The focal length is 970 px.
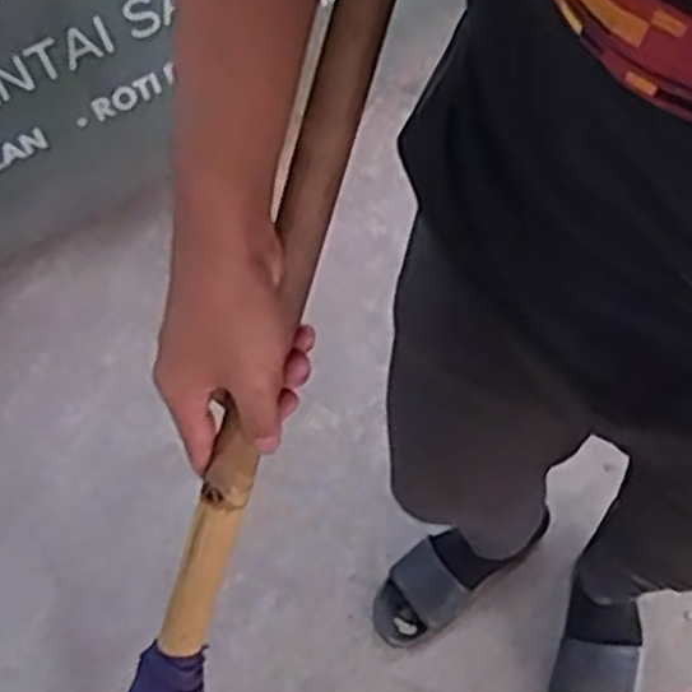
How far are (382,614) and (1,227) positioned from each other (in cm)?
85.3

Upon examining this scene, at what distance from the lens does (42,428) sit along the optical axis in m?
1.528

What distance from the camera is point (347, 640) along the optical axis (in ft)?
4.309

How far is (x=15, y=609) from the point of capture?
1379 millimetres

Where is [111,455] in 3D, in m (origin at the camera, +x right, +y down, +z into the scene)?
(-0.348, 0.170, 1.483)

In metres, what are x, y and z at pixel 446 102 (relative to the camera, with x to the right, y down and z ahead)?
(0.053, -0.123, 0.512)

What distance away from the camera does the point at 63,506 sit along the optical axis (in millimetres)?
1448

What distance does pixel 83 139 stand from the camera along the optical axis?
5.072 ft

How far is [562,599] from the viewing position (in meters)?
1.266

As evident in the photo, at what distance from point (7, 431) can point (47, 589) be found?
26.7 cm

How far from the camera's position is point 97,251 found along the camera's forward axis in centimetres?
165.3

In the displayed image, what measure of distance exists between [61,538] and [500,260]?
3.604ft

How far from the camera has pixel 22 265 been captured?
165.2 centimetres

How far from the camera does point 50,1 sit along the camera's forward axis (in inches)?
54.83

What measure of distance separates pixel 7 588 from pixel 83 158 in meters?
0.654

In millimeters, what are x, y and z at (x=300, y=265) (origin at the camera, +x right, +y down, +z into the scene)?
(-22, -40, 517)
